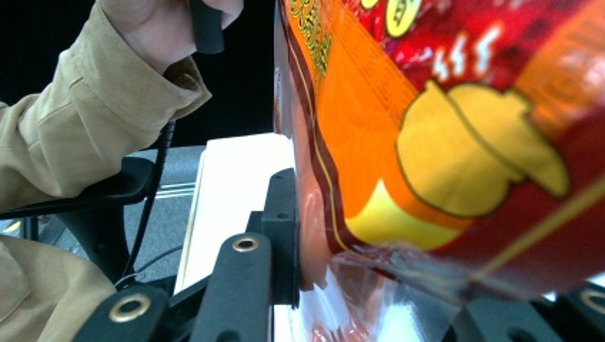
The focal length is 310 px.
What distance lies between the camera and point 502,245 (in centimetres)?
4.4

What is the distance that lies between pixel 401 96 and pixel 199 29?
0.243m

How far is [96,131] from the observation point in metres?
0.302

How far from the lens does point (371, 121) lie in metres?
0.054

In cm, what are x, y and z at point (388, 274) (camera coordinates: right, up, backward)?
(1.7, -2.0, -6.0)

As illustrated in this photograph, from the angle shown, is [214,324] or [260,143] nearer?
[214,324]

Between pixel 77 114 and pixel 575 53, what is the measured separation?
35.9 cm

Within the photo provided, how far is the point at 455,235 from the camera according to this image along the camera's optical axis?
0.046 m

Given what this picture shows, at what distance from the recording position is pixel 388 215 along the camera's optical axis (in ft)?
0.170

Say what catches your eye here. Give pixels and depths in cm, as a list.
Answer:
- bag [441, 128]: 4.2 cm

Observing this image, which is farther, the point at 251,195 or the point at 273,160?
the point at 273,160

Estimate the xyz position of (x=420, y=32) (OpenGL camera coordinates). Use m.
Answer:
(0.017, 0.020, -0.044)

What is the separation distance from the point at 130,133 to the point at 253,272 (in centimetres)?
30.5

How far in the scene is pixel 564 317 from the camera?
6.2cm

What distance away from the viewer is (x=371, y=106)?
54 millimetres

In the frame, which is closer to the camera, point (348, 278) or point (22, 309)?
point (348, 278)

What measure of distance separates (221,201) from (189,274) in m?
0.104

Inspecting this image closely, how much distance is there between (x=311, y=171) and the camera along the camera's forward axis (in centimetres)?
7.7
